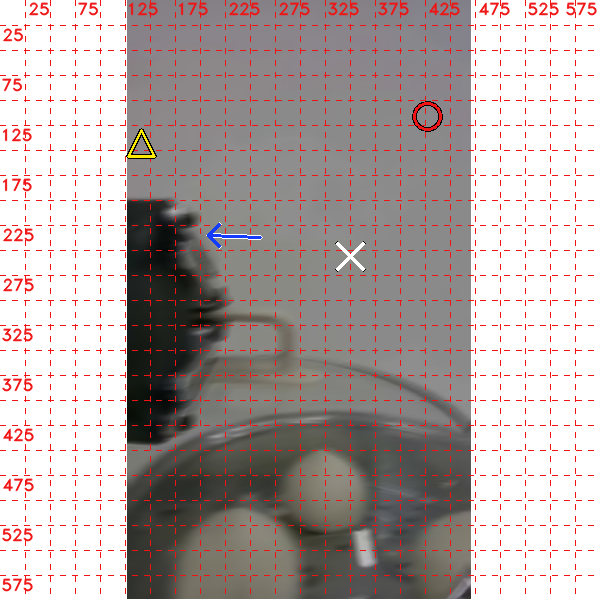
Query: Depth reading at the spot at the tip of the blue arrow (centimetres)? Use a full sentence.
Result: The range from the camera to the spot at the tip of the blue arrow is 53.5 cm.
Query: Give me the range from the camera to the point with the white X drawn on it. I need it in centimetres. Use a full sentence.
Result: The camera sees the point with the white X drawn on it at a depth of 53.2 cm.
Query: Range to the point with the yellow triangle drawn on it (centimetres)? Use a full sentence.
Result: The point with the yellow triangle drawn on it is at a depth of 54.4 cm.
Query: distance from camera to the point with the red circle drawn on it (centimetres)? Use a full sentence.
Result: Relative to the camera, the point with the red circle drawn on it sits at a depth of 52.9 cm.
